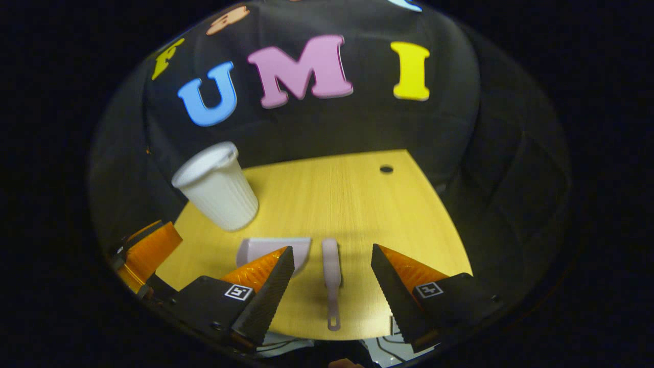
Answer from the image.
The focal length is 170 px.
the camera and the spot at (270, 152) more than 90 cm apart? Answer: No.
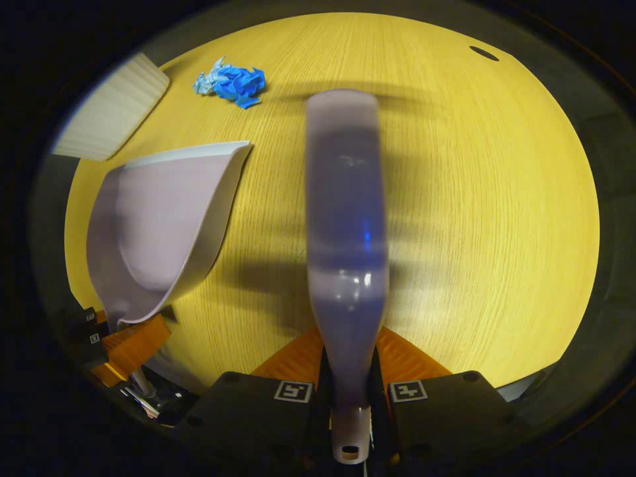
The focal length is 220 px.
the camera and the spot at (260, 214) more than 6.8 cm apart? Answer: Yes.
